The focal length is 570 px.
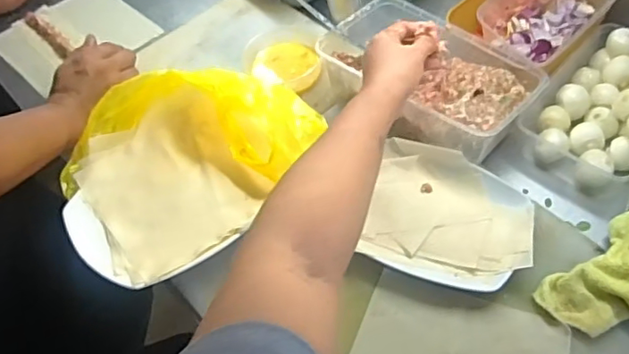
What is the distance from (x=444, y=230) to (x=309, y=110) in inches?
8.68

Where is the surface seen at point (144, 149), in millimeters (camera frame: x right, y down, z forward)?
(-213, -34, 734)

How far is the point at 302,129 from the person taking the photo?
682 millimetres

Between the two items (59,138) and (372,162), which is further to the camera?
(59,138)

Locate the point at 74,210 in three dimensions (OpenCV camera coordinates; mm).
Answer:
(-278, 39, 686)

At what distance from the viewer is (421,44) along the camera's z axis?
1.945 feet

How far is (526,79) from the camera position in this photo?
26.81 inches

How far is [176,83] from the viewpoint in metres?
0.701

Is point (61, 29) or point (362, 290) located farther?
point (61, 29)

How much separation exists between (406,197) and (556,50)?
29.8 centimetres

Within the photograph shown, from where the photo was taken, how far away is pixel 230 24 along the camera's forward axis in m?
0.879

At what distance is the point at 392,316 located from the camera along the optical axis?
58.5cm

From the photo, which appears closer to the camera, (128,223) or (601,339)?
(601,339)

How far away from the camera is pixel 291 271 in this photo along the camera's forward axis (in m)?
0.381

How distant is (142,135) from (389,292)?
37.4 cm

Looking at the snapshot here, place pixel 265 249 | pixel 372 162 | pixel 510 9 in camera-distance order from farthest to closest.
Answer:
pixel 510 9
pixel 372 162
pixel 265 249

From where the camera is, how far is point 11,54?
3.020 ft

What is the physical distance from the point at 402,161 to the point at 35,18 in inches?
26.78

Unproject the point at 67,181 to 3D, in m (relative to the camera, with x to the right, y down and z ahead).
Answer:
(-0.293, 0.005, 0.704)

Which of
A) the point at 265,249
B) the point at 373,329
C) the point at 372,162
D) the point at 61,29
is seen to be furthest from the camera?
the point at 61,29

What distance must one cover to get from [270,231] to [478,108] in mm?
373

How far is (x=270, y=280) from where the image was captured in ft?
1.214

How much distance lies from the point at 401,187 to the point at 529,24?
0.309 m
